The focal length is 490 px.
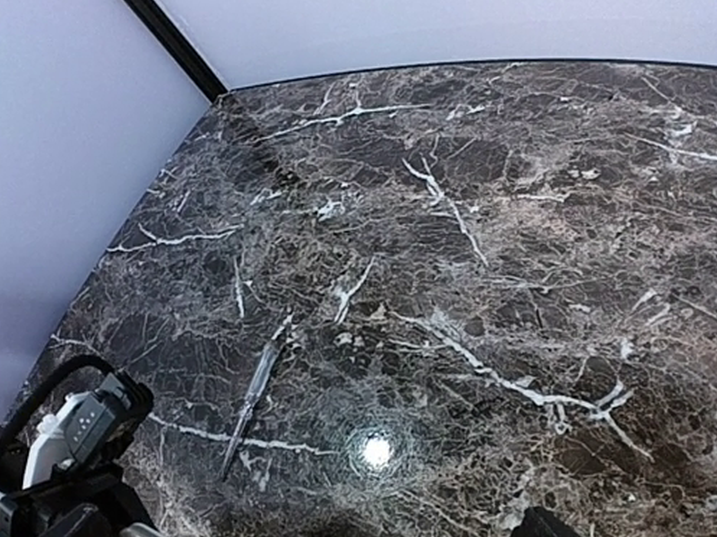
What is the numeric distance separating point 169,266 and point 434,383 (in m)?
0.389

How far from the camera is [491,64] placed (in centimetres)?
54.4

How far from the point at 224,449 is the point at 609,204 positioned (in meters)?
0.385

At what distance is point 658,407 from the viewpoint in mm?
271

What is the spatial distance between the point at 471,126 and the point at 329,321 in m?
0.250

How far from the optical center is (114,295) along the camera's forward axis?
24.31 inches

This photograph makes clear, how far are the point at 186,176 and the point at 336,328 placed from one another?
42.0cm

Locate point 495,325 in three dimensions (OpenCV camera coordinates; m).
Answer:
(0.103, 0.042, 0.359)

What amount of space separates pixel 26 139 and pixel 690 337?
0.831 m

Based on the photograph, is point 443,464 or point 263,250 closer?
point 443,464

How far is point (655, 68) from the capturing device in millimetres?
428

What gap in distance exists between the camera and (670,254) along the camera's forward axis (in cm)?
32.4

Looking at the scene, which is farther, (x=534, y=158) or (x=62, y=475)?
(x=534, y=158)

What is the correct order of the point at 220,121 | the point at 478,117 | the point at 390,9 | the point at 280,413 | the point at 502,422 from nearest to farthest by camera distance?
the point at 502,422 < the point at 280,413 < the point at 478,117 < the point at 390,9 < the point at 220,121

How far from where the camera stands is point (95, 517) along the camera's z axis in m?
0.082

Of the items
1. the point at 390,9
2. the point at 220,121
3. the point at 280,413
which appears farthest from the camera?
the point at 220,121

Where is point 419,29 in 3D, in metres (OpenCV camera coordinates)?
(0.082, -0.306, 0.585)

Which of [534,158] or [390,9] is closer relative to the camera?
[534,158]

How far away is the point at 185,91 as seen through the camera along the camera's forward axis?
2.755 ft

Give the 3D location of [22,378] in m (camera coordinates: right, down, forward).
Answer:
(-0.521, 0.170, 0.632)

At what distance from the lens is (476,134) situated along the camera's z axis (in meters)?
0.485

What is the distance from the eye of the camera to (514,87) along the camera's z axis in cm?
50.1

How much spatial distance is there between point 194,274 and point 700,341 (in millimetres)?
510
